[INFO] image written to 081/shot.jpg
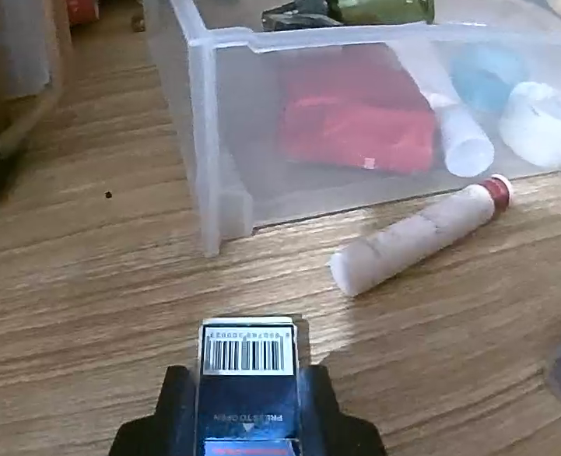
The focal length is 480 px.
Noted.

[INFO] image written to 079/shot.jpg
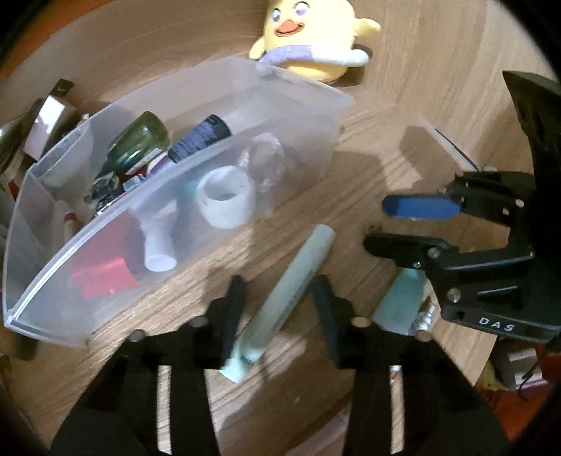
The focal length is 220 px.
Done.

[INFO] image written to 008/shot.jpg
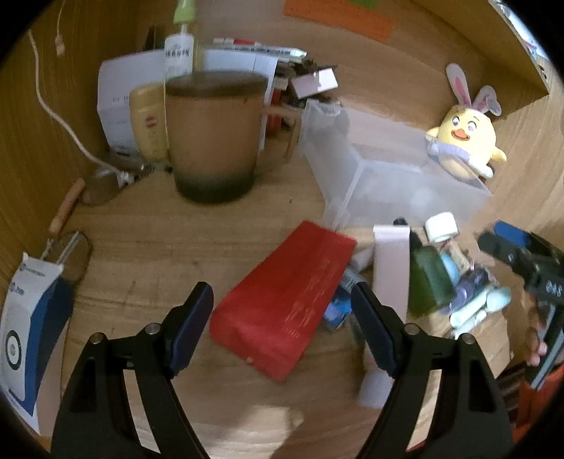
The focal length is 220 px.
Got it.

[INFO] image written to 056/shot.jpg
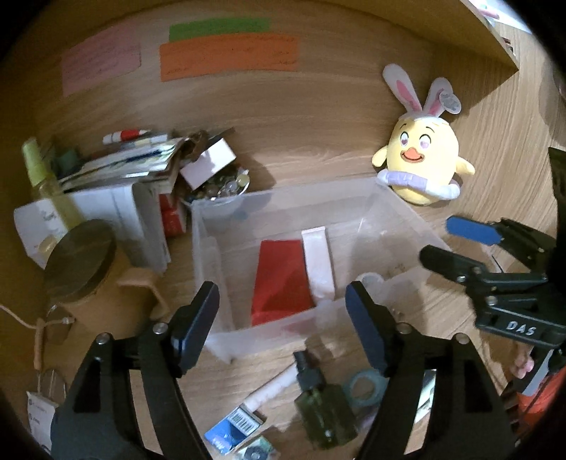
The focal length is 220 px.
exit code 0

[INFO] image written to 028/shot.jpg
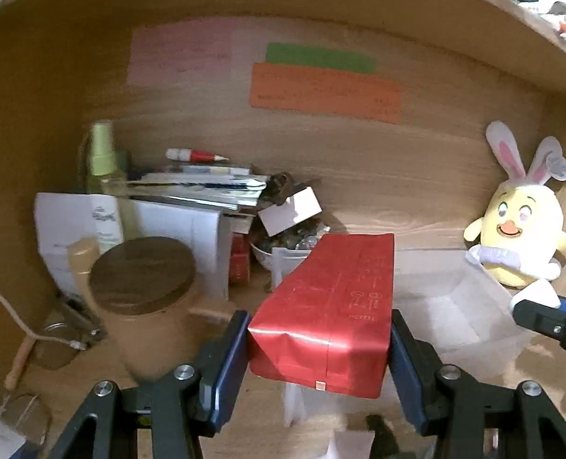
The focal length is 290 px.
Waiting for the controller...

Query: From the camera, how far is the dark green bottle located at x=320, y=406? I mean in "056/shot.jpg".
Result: ~12.0 centimetres
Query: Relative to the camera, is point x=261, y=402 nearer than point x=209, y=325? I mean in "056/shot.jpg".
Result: no
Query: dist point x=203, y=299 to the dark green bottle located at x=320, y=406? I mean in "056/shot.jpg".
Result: ~12.2 centimetres
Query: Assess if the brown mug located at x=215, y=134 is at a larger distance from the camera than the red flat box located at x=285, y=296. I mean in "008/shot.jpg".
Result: yes
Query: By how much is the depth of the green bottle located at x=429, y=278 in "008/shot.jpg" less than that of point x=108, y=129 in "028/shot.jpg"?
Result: 6.0 centimetres
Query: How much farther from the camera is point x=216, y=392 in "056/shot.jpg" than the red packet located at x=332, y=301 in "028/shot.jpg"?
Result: 3.5 centimetres
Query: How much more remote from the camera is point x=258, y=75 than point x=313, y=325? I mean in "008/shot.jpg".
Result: ~4.7 centimetres
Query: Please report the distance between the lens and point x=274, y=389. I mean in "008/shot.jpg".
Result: ~10.5 centimetres
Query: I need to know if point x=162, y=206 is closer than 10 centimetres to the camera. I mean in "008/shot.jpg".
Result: no
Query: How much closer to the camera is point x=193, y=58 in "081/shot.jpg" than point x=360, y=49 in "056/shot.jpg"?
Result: 16.1 centimetres
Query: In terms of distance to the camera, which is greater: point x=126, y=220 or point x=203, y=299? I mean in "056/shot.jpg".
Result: point x=126, y=220
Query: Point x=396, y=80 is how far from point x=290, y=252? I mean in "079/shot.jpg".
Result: ~32.7 centimetres
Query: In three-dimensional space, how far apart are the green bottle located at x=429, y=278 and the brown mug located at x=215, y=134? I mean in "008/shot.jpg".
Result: ~19.8 centimetres
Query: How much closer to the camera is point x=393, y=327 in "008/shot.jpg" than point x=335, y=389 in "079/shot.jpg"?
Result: 2.6 centimetres
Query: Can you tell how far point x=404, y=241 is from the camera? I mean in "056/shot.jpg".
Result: ~26.3 centimetres
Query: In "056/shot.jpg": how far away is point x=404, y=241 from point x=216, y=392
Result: ~28.6 centimetres
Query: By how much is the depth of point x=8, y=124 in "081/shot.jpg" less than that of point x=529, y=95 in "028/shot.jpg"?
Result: 17.3 centimetres
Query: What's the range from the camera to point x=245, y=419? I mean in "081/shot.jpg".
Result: ~11.3 centimetres
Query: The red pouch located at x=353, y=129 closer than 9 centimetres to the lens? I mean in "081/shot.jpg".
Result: no
